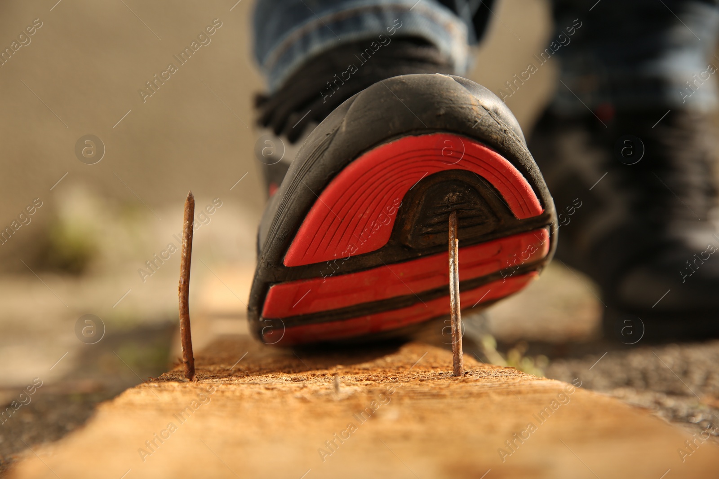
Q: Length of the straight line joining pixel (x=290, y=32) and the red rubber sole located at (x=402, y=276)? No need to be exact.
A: It's about 0.11 meters.
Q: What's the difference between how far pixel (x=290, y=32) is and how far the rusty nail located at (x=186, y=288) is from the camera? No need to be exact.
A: by 0.06 meters
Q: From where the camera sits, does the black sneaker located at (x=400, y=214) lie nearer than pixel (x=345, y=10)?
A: yes
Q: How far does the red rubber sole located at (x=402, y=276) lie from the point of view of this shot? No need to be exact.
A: About 0.23 meters.
